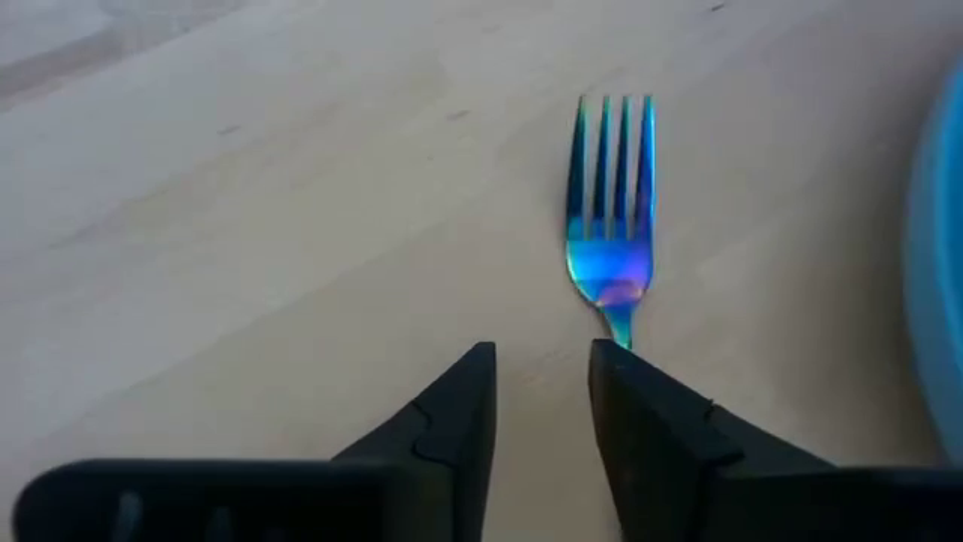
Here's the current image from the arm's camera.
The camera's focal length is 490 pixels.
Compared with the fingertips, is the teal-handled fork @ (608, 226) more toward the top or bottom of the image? The teal-handled fork @ (608, 226) is closer to the top edge than the fingertips.
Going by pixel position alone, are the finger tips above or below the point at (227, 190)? The finger tips appear below the point at (227, 190) in the photo.
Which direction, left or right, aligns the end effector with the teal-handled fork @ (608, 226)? It's right for the teal-handled fork @ (608, 226).
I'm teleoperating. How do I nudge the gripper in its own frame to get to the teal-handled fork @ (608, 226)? Move the gripper 2.2 cm right, 2.3 cm up and 3.0 cm forward.
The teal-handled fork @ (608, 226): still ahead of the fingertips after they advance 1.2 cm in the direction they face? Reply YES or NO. YES
